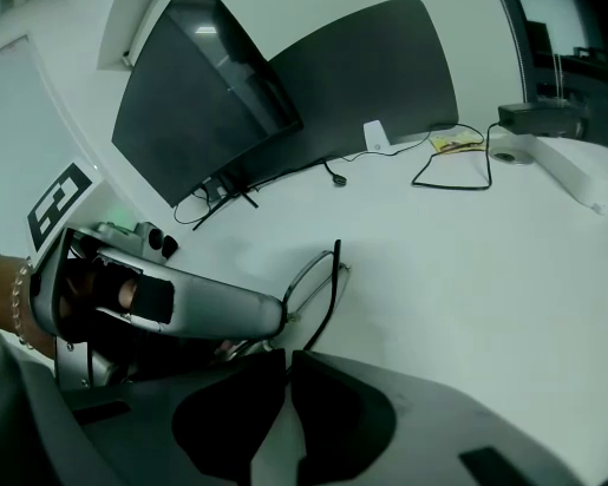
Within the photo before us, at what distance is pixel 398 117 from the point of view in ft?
0.929

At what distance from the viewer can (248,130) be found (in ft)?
1.043

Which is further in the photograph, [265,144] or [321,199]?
[265,144]

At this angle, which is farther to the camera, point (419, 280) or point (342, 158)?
point (342, 158)

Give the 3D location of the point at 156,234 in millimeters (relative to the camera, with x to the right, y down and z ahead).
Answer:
(-119, -10, 118)

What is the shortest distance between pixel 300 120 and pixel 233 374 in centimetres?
36.4

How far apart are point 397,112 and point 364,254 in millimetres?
304

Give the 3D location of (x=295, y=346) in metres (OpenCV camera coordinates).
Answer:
(-0.005, 0.074, 0.115)

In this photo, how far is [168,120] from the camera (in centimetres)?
32.8

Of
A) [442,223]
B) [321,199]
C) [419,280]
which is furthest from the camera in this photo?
[321,199]

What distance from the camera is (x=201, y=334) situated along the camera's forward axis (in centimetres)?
6.1

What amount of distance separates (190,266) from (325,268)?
0.308 metres

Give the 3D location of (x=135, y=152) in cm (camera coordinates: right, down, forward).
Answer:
(-56.5, -32.9, 43.4)

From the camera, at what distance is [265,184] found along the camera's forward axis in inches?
20.15

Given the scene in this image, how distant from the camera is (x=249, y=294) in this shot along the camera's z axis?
0.243ft

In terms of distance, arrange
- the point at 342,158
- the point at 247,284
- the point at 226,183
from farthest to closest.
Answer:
the point at 226,183, the point at 342,158, the point at 247,284

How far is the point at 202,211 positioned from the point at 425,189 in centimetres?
70.8

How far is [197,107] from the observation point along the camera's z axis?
296 millimetres

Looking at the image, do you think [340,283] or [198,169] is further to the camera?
[198,169]

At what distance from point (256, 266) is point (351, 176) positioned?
0.705 feet

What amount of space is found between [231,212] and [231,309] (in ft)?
1.450

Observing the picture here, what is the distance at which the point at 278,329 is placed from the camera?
0.076 metres

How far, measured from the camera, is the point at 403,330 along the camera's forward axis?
93mm
